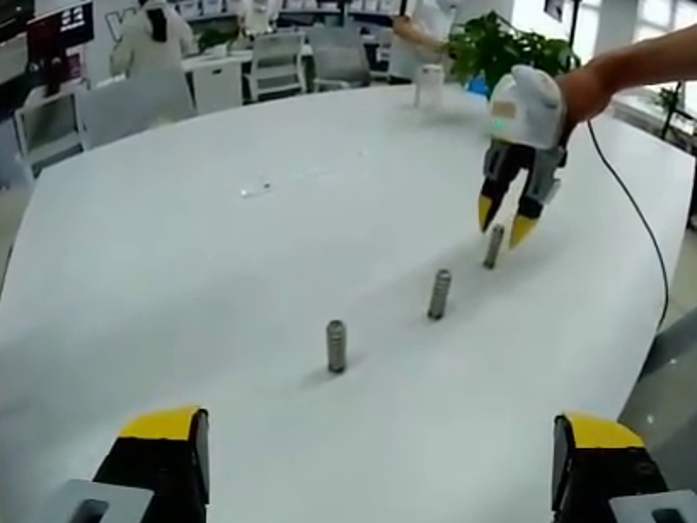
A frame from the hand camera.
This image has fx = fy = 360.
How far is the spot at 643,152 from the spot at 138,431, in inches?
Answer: 59.7
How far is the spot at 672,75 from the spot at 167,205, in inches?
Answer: 28.3
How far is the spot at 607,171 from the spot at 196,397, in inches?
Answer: 38.6
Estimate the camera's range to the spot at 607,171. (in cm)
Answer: 73.2
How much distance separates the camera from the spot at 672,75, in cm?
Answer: 21.8
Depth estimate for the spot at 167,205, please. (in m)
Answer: 0.546
